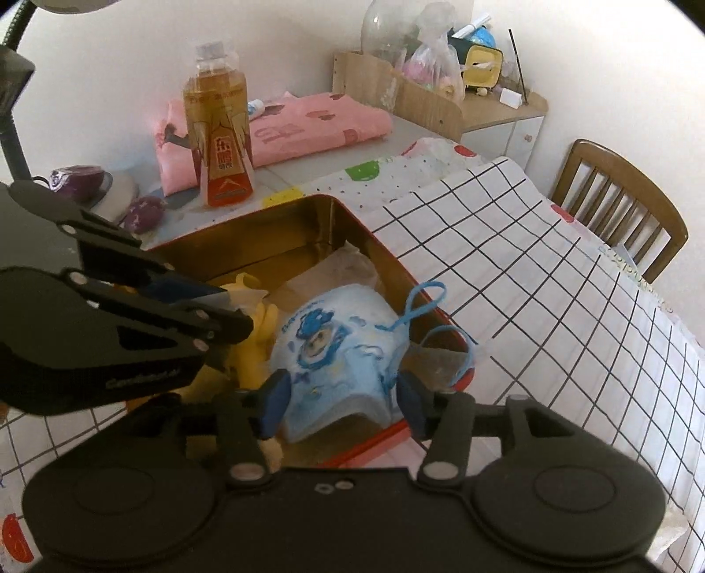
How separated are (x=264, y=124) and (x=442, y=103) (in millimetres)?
319

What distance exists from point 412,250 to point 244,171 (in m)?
0.199

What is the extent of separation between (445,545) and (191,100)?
0.358 meters

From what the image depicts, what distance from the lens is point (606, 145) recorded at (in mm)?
701

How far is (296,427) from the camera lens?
0.141 meters

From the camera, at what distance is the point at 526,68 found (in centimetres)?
75.7

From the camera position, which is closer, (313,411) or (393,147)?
(313,411)

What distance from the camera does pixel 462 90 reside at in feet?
1.979

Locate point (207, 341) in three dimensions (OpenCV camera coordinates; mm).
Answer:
(-63, 19, 140)

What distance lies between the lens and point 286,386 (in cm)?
11.9

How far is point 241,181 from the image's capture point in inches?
13.14

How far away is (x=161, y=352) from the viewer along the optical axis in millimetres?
95

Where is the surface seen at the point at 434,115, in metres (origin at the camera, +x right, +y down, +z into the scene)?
(0.163, -0.344, 0.523)

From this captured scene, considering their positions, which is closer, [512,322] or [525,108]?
[512,322]

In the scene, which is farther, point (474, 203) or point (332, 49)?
point (332, 49)

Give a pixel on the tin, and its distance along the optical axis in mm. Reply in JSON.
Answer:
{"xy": [387, 264], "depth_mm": 228}

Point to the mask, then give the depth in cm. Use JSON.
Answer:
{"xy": [335, 352], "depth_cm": 15.0}

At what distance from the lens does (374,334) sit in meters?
0.154

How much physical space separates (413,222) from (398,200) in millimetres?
36
